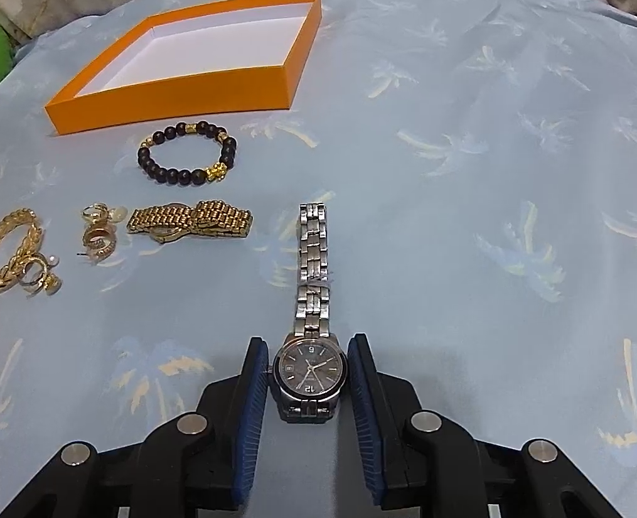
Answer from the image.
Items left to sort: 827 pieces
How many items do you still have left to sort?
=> 827 pieces
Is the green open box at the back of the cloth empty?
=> The open box at the back is orange, not green, and it looks empty.
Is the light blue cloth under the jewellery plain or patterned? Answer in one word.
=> Patterned
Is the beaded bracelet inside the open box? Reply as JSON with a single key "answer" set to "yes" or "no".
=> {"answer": "no"}
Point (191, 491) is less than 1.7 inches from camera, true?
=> nope
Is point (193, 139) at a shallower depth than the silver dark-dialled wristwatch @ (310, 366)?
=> nope
